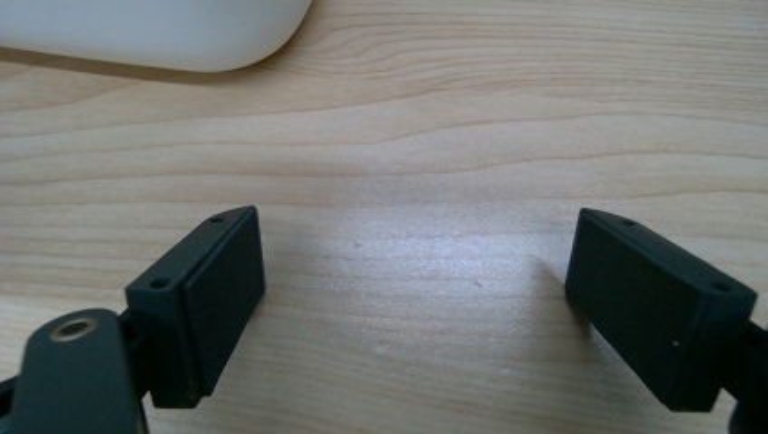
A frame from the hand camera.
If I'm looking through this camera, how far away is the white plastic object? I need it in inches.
Depth: 4.5 inches.
